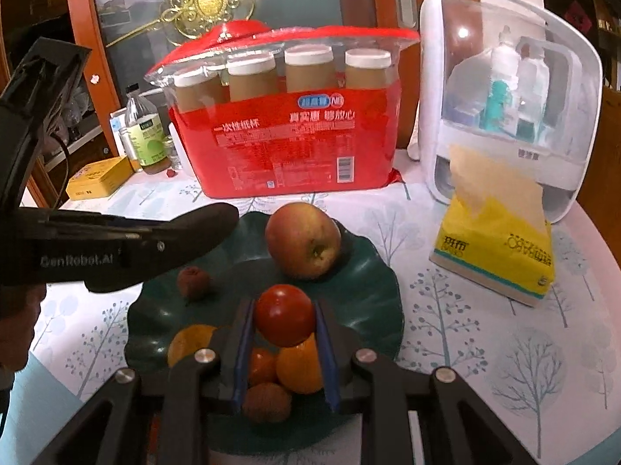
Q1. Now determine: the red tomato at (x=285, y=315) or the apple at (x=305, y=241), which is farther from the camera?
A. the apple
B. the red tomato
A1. A

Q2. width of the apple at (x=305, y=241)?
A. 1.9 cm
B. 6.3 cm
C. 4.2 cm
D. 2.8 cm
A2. B

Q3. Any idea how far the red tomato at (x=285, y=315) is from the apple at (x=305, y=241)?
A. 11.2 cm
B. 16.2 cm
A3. A

